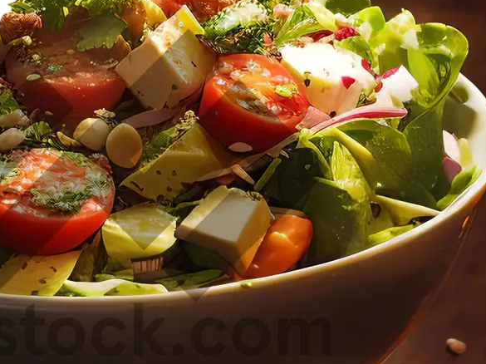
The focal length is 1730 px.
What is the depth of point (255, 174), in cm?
49.8
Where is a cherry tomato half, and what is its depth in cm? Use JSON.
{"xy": [45, 199], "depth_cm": 46.3}
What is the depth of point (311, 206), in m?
0.480
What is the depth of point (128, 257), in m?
0.469
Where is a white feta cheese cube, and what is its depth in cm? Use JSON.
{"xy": [168, 61], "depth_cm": 49.4}
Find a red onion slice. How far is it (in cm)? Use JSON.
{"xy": [360, 115], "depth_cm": 51.3}
